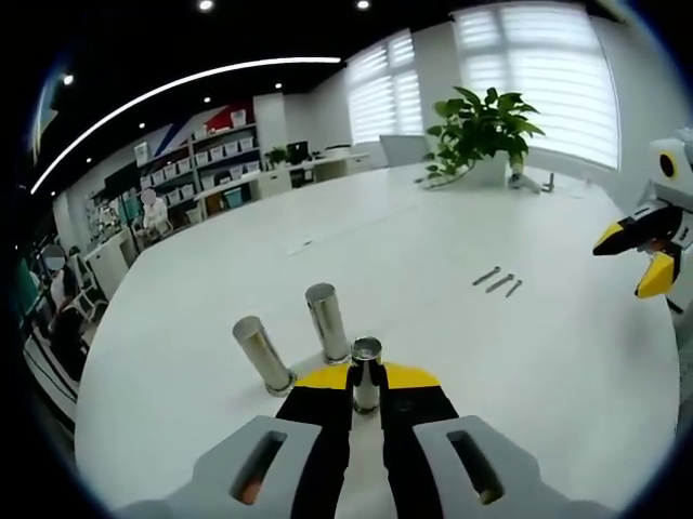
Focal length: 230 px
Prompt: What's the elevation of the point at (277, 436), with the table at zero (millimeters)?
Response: About 81mm

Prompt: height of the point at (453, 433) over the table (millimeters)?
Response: About 76mm

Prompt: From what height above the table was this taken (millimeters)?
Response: About 148mm

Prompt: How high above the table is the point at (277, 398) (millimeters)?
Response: About 0mm

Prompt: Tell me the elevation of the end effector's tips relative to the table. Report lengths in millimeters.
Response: About 39mm

